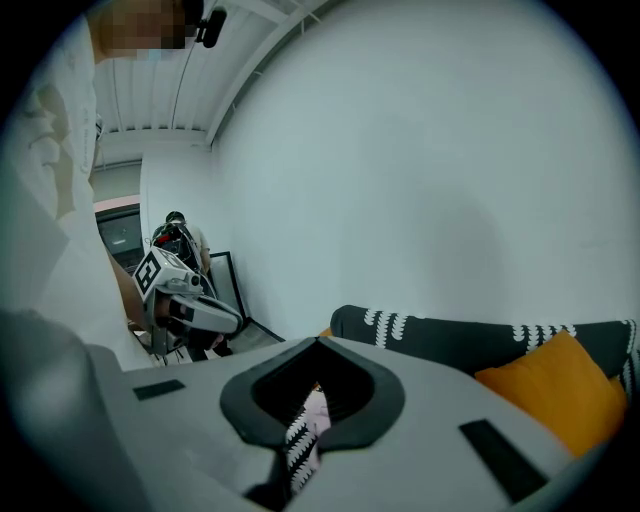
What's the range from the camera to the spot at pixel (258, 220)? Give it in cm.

108.8 cm

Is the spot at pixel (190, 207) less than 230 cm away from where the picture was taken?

yes

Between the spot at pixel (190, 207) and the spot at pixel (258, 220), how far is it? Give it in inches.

46.6 in

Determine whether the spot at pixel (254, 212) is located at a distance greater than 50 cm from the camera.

yes

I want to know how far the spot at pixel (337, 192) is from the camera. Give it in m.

0.659 m

